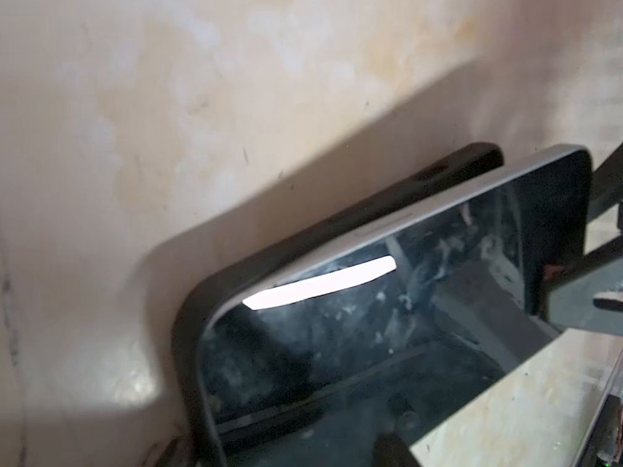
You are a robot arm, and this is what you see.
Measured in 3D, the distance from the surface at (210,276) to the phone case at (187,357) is 18 millimeters.
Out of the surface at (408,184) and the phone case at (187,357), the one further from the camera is the surface at (408,184).
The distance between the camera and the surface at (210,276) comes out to 94 millimeters.
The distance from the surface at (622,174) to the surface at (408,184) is 92 millimeters.
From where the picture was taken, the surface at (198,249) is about 92 millimeters away.
